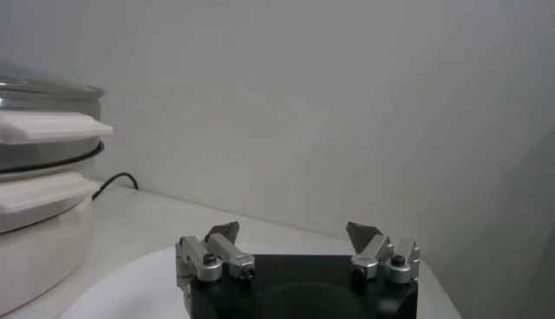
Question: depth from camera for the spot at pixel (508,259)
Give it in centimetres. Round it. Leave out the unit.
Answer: 49

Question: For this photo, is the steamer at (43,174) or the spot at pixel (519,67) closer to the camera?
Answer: steamer at (43,174)

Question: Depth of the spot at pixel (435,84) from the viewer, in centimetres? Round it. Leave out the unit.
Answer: 46

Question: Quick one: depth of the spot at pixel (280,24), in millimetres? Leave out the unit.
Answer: 489

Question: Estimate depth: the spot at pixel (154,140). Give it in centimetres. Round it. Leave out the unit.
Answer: 57

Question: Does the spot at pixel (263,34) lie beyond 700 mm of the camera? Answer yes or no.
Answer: no

